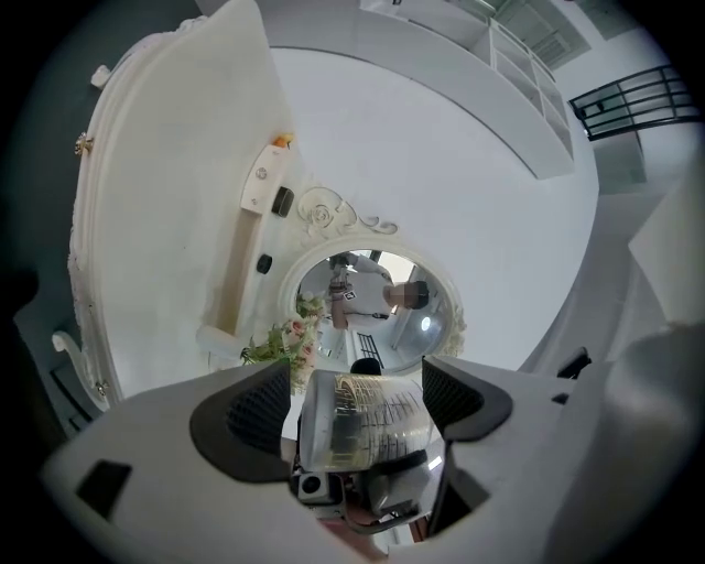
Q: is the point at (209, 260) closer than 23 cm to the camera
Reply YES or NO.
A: NO
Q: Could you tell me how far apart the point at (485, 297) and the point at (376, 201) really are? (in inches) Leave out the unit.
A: 22.6
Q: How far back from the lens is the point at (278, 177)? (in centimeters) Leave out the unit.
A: 30.8
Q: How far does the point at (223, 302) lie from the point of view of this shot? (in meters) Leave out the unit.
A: 0.372
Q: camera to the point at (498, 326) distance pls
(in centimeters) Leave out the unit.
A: 61.3
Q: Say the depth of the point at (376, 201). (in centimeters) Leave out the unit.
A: 47.3
